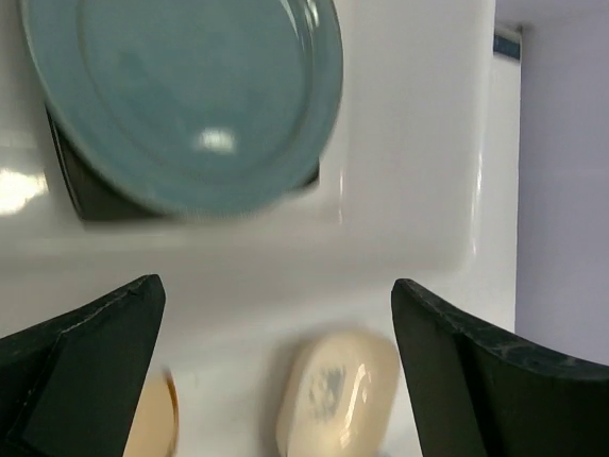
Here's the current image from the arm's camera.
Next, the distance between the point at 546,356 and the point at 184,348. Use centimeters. About 27.1 cm apart.
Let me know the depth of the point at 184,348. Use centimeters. About 30.6 cm from the camera.
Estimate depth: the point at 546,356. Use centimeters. 8.0 cm or so.
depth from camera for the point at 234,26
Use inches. Somewhere near 11.1 in.
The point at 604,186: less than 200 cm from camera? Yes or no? Yes
